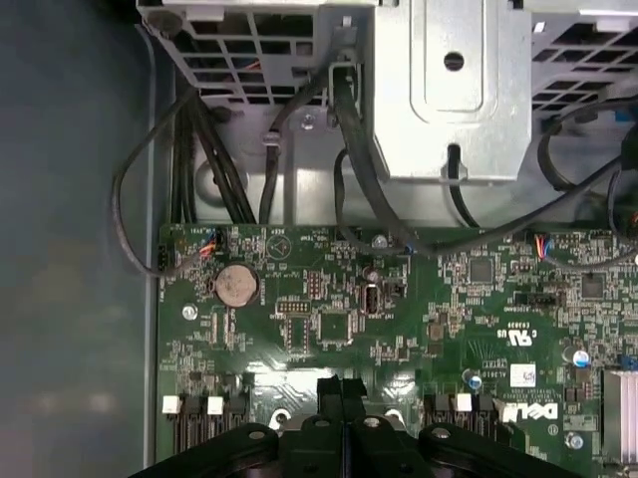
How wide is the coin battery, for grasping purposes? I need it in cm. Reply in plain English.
The coin battery is approximately 2.1 cm in width.
